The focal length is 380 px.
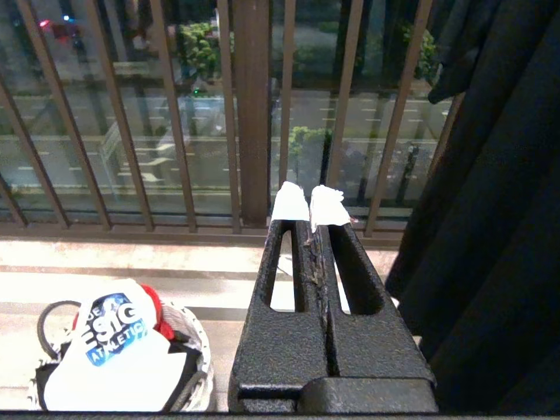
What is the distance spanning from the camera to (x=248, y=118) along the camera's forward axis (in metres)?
0.904

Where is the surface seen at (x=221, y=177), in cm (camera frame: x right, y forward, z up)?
(-16.6, 106.2, 9.1)

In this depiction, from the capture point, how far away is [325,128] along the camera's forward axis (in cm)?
92.1

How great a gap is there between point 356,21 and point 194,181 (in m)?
0.585

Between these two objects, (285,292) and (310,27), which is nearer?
(310,27)

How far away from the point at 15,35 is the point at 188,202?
1.764ft

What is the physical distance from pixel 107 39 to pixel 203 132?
29.0 cm

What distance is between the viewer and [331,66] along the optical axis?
81.2 centimetres

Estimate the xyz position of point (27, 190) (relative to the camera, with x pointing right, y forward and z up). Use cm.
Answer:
(-73.3, 107.6, 5.7)

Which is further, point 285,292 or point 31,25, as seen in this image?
point 285,292

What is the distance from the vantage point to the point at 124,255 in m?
1.132

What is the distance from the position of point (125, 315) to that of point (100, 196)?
1.357 feet

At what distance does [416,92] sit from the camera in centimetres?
86.1

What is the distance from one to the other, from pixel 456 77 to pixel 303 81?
0.400 metres

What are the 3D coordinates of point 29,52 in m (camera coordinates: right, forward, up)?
(-0.541, 0.799, 0.340)

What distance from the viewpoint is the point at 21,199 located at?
1.101 m

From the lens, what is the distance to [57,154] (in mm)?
993

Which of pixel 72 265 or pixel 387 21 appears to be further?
pixel 72 265

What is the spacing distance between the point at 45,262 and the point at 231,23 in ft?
2.873

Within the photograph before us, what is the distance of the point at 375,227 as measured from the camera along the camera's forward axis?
3.699ft

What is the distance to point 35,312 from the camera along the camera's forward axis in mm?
1280
